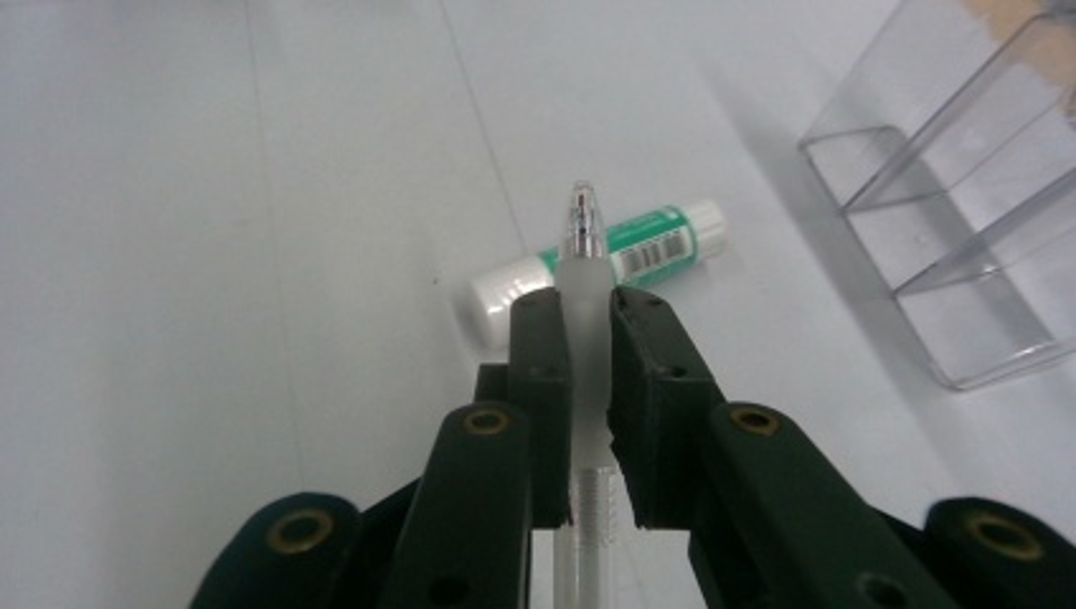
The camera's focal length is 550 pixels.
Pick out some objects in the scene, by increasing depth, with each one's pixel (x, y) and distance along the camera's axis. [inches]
clear plastic organizer: [947, 148], 7.4 in
green white glue stick: [648, 249], 7.6 in

